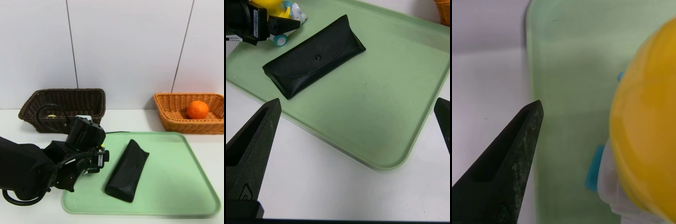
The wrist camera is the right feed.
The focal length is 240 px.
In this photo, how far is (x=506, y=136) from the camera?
3.84 inches

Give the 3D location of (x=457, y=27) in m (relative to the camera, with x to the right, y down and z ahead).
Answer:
(-0.069, -0.057, 0.177)

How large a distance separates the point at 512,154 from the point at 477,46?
0.353ft

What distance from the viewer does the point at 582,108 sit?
0.486ft

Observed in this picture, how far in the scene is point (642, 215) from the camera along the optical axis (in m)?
0.104

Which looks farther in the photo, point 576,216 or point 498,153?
point 576,216

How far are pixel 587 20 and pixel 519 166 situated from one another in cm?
11.1

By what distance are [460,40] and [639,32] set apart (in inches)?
4.70

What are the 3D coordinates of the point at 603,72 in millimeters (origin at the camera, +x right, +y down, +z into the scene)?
(26, -25, 151)

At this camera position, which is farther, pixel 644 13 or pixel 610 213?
pixel 644 13

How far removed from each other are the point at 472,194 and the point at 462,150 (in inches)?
3.46

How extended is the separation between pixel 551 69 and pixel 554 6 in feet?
0.147

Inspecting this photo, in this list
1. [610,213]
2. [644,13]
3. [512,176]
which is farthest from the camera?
[644,13]

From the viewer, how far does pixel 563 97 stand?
151 millimetres

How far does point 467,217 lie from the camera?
0.227 ft

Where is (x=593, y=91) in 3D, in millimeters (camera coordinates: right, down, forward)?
(19, -13, 149)

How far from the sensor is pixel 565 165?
0.142 metres

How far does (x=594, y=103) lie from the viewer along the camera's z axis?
0.485 ft

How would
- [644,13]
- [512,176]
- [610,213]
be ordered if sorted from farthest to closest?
[644,13]
[610,213]
[512,176]

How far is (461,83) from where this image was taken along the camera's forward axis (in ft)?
0.548

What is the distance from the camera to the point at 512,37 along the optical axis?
0.169 metres

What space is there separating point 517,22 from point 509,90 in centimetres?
4.9
